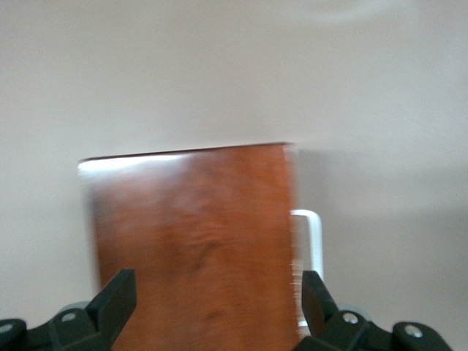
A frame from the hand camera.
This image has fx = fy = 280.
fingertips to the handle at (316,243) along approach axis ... 14.7 in
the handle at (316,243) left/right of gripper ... right
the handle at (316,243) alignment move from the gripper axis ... right: 6.5 in, then down: 3.7 in
